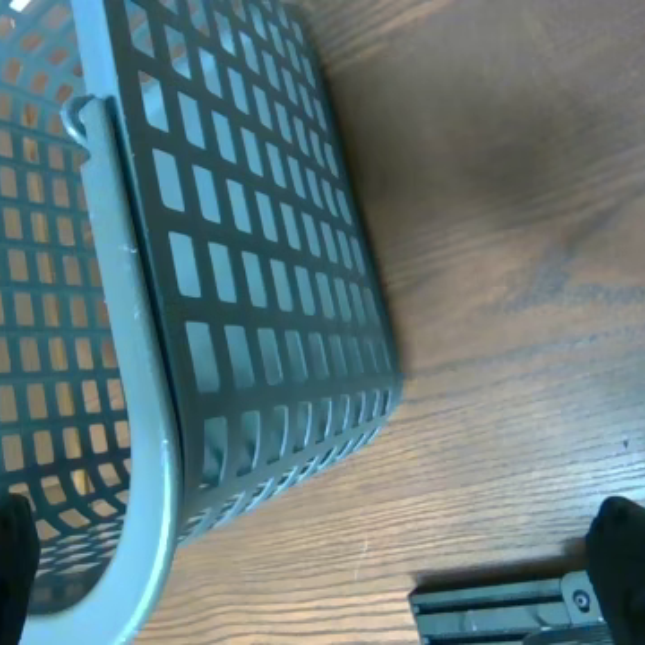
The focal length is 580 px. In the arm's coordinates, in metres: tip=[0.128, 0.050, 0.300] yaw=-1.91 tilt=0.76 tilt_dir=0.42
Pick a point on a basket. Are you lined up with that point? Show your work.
Basket: at (58, 160)
Going straight down, the gripper lands at: (582, 411)
Gap right in the image ≈ -0.348 m
Gap up in the image ≈ 0.183 m
Image right, in the arm's axes = (cos(yaw), sin(yaw)) = (cos(-1.91), sin(-1.91)) = (-0.333, -0.943)
Image up, in the arm's axes = (-sin(yaw), cos(yaw)) = (0.943, -0.333)
Move = gap right × image right + gap up × image up = -0.348 × (-0.333, -0.943) + 0.183 × (0.943, -0.333) = (0.288, 0.267) m
Target = tip + move = (0.128, 0.050) + (0.288, 0.267) = (0.416, 0.317) m
Length of the move = √(0.288² + 0.267²) = 0.393 m
Lined up (within 0.02 m)? 0.393 ≥ 0.02, so no
